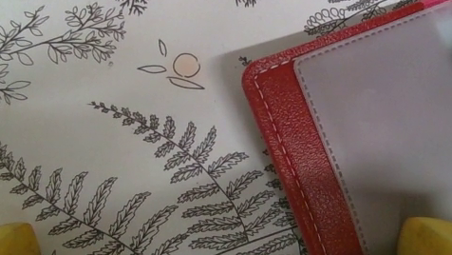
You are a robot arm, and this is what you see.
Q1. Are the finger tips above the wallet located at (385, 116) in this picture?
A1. no

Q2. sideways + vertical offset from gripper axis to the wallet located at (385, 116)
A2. 4.4 centimetres right, 2.5 centimetres up

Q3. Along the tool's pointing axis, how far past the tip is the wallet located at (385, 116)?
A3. 1.9 centimetres

